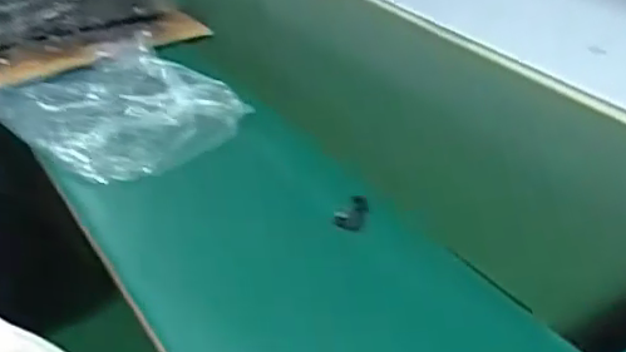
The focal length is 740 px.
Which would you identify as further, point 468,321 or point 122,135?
point 122,135

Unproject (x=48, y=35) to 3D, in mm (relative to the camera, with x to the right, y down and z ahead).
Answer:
(-461, -245, 1285)

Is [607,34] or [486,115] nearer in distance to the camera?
[607,34]

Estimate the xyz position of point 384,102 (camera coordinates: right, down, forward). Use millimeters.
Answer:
(168, -174, 1755)

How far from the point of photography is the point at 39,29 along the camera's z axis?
1.281 m

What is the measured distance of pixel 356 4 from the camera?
1.592m

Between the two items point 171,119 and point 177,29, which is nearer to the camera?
point 171,119

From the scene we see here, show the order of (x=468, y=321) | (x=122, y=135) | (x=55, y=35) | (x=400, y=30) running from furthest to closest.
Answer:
1. (x=400, y=30)
2. (x=55, y=35)
3. (x=122, y=135)
4. (x=468, y=321)

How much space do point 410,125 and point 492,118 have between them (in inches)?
11.32

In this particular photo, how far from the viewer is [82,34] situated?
128.5cm

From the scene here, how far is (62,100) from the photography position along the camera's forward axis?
3.630ft

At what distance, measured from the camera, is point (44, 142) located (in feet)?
3.518

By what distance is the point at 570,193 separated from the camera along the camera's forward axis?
56.79 inches

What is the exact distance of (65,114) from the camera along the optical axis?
106.5 centimetres

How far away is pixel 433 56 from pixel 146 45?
0.569 metres

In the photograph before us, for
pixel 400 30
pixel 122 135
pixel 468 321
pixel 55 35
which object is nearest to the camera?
pixel 468 321

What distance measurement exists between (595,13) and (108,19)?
868mm

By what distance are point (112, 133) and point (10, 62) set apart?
1.208 ft

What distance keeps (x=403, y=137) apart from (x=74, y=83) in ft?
2.853

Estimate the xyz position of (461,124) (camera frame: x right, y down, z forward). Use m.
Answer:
(0.319, -0.111, 1.607)

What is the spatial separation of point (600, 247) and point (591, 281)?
10.2 cm

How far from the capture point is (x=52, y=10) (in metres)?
1.273

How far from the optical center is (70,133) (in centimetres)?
105.2
